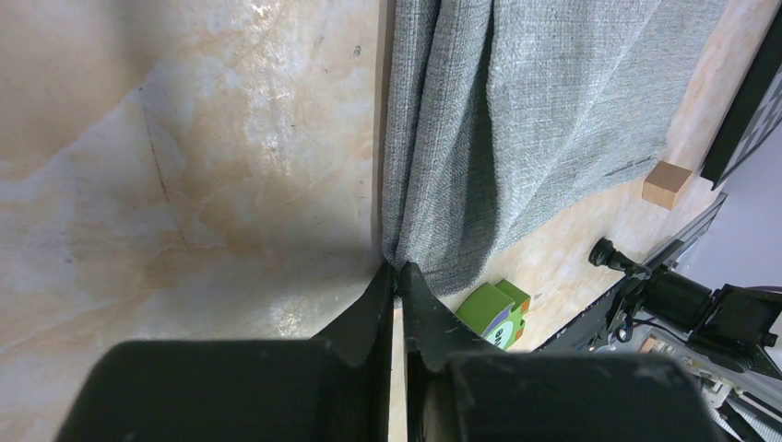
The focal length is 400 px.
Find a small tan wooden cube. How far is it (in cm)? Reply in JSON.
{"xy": [666, 181], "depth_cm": 31.8}
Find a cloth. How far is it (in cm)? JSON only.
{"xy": [539, 83], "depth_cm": 14.0}
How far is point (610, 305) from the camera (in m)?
0.455
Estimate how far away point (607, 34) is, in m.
0.154
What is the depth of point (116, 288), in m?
0.089
